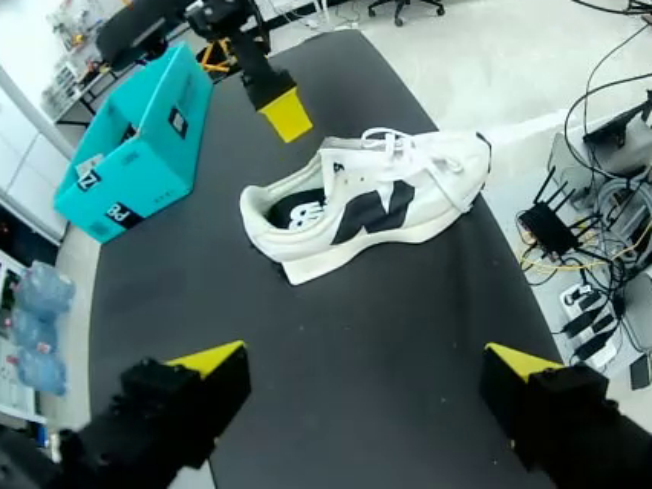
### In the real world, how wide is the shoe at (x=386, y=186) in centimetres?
11.7

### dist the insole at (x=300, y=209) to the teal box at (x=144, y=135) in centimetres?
29.5

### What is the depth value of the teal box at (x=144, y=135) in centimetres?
40.0

